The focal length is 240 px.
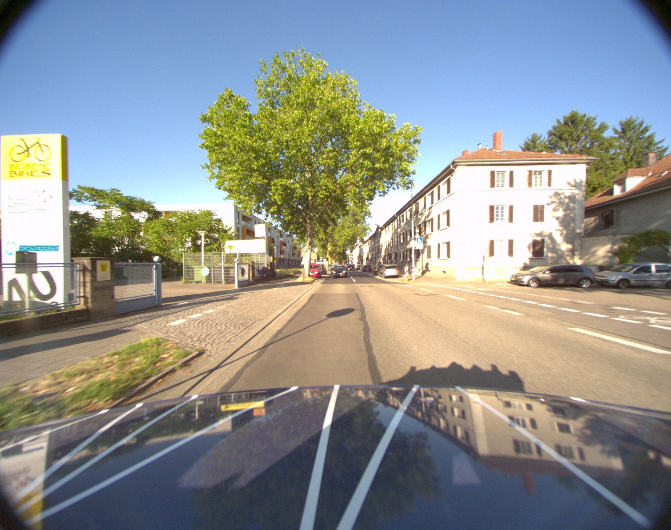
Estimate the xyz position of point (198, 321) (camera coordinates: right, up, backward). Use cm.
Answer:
(-382, -150, -653)

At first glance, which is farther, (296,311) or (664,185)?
(664,185)

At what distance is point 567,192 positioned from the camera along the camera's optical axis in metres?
19.2

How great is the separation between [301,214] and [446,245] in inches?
570

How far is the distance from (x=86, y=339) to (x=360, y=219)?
4403 cm

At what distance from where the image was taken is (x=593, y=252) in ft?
59.7

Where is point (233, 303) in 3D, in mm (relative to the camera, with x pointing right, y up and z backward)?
(-4227, -1456, -9624)

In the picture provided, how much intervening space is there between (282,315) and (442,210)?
2013 cm

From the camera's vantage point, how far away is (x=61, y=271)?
6.51 meters

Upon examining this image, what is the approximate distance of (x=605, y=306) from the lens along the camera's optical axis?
345 inches

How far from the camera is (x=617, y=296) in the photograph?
10.8m

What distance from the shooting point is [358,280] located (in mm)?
22494

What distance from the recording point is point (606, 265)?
17.3 m

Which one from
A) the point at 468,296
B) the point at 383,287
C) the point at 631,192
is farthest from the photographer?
the point at 631,192

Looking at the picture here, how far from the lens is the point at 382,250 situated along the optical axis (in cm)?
5561

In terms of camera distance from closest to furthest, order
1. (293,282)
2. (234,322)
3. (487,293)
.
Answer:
1. (234,322)
2. (487,293)
3. (293,282)

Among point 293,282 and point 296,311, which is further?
point 293,282

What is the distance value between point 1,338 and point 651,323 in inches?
585

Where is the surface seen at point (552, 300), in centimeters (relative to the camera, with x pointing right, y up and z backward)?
(928, -140, -1014)

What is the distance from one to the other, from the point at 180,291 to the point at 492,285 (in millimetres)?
20365

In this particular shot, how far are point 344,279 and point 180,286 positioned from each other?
1330 centimetres

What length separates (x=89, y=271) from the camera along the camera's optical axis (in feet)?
19.3

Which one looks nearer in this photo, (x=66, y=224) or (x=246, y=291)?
(x=66, y=224)
